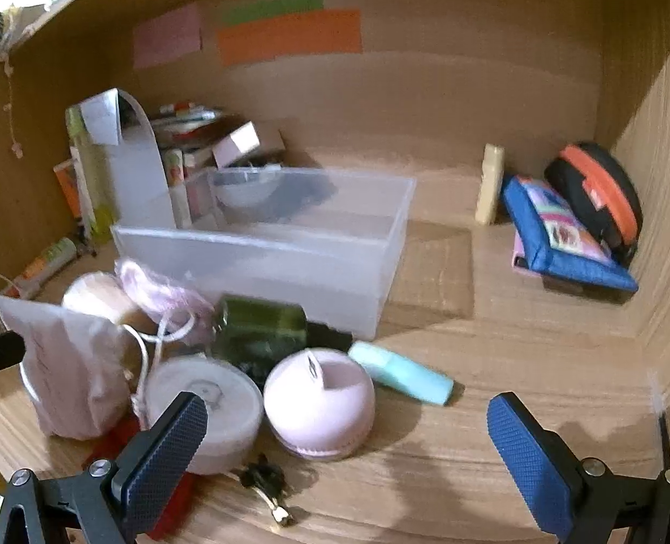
**Question:** How far back from the lens is the point at (183, 135)?
**Answer:** Depth: 14.0 inches.

**Question:** I'm wondering how far the point at (284, 114) is from the point at (183, 135).
**Answer:** Around 5.7 inches, point to point.

**Question:** Check whether the distance from the camera to the point at (338, 306) exceeds 4 inches.
**Answer:** Yes.

**Question:** Find the depth of the point at (315, 449).
**Answer:** Close to 6.0 inches.

**Question:** What depth does the camera see the point at (284, 114) at?
**Answer:** Roughly 16.8 inches.

**Question:** Judge whether the point at (351, 461) lies more than 4 inches away from the camera.
**Answer:** Yes.

